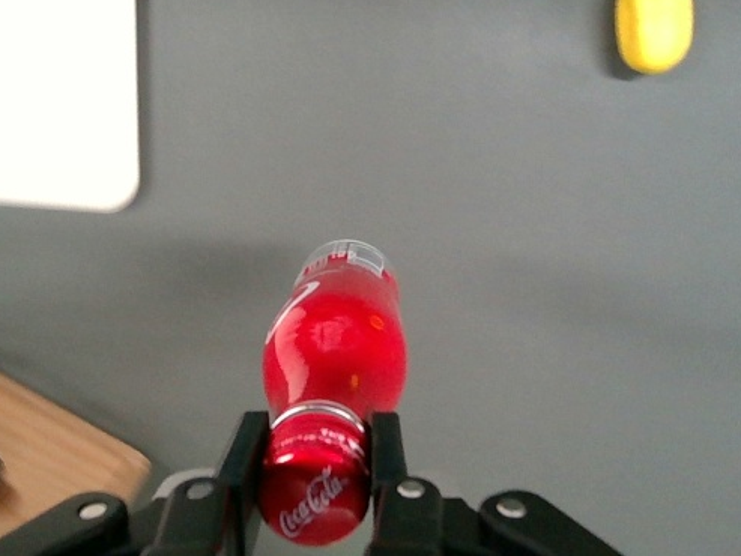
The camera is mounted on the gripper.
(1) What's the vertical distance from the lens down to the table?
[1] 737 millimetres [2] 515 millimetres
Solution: 2
